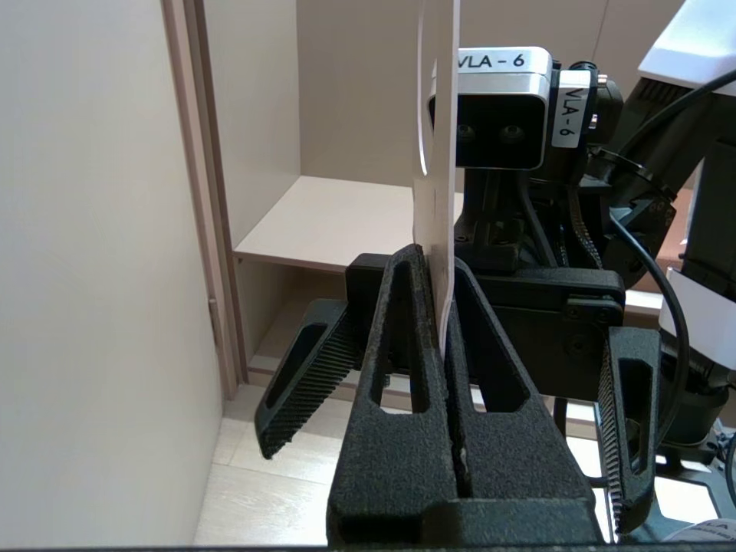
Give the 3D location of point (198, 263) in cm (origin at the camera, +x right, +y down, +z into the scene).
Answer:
(-34.6, -2.6, 103.9)

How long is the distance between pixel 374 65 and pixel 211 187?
590 millimetres

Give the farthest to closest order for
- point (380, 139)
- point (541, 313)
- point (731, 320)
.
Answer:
1. point (380, 139)
2. point (731, 320)
3. point (541, 313)

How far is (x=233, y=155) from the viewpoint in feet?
3.465

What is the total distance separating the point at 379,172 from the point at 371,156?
0.055 metres

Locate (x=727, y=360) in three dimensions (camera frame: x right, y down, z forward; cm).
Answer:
(32.5, 7.7, 44.2)

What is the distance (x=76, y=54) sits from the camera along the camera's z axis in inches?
22.73

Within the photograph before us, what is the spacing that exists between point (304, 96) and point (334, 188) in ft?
0.861

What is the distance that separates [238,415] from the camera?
125.6cm

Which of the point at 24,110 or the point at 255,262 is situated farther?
the point at 255,262

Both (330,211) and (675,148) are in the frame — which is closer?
(675,148)

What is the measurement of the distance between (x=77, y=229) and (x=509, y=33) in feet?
3.606

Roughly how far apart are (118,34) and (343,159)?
2.782 ft

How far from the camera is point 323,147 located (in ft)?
4.828

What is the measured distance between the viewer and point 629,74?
48.57 inches

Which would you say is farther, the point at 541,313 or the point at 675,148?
the point at 675,148

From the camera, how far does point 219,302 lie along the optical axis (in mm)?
1141

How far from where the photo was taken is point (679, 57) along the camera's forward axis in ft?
1.050

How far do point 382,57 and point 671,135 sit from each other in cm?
111.2

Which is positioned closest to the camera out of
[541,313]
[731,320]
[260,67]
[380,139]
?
[541,313]

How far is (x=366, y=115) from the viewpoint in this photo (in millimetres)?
1404

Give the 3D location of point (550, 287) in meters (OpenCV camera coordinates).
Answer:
(0.074, 0.004, 0.203)

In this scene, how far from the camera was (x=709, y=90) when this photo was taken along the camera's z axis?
12.05 inches
